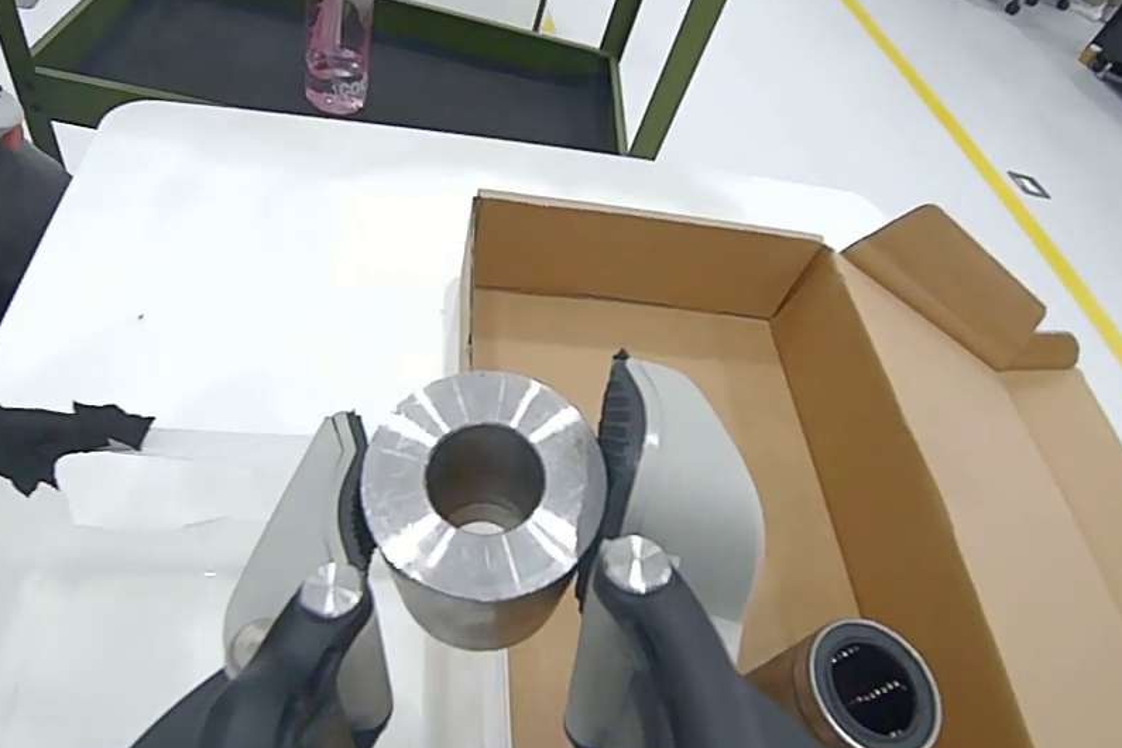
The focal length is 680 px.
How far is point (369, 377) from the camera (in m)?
0.37
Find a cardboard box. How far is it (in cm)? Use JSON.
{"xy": [949, 489], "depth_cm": 30.7}
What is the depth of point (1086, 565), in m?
0.39
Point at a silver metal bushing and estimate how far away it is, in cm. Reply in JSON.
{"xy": [484, 477], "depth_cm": 12.2}
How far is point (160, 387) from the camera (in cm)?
34.4
